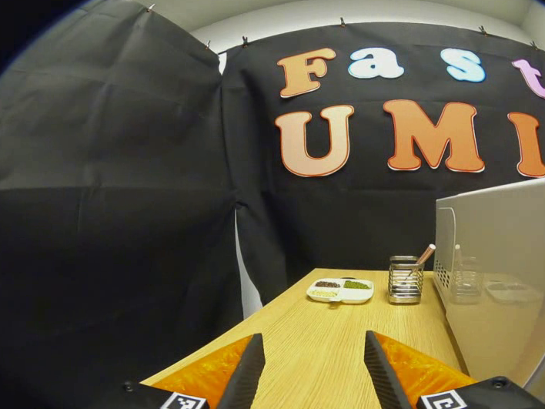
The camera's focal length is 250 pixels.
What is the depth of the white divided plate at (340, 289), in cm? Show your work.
Physical size ~ 16.4 cm
Edges: (306, 290), (373, 290)
Size in the image = 373 - 306 = 67 px
Depth = focal length * physical size / size in the image = 250 * 16.4 / 67 = 61.2 cm
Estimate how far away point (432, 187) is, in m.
0.77
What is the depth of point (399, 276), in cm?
52.7
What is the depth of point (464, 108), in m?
0.68
